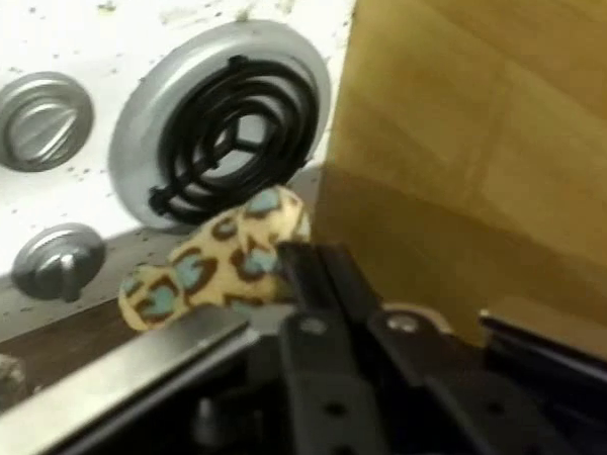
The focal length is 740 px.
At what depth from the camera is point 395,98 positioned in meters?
0.370

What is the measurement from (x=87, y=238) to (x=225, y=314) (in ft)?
0.870

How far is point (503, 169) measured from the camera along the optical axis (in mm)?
328

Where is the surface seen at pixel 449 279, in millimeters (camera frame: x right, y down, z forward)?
(70, 25, 377)

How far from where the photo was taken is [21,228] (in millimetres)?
343

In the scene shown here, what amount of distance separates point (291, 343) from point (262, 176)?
0.910 ft

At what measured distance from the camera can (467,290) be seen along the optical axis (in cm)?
36.9

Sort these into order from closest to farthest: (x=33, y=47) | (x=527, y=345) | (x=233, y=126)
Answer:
(x=527, y=345) < (x=33, y=47) < (x=233, y=126)

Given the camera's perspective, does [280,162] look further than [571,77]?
Yes

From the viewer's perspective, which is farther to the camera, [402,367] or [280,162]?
[280,162]

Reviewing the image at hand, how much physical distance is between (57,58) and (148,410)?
230 mm

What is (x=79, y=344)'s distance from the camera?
1.292 ft

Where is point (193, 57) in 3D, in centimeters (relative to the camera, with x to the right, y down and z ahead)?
(-4.9, -7.6, 32.7)

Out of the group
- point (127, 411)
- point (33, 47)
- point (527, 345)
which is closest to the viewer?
point (127, 411)

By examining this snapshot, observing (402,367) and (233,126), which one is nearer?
(402,367)

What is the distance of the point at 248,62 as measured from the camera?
1.124 ft

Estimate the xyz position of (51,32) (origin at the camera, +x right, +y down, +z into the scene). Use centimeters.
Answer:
(-10.1, -7.9, 28.6)

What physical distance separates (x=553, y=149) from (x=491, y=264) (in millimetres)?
68

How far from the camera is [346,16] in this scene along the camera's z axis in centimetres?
37.3

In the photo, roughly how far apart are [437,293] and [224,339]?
0.921ft

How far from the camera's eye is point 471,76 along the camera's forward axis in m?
0.325

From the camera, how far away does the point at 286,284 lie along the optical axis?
15.5 centimetres

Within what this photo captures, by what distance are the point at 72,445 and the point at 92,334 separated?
0.319 meters
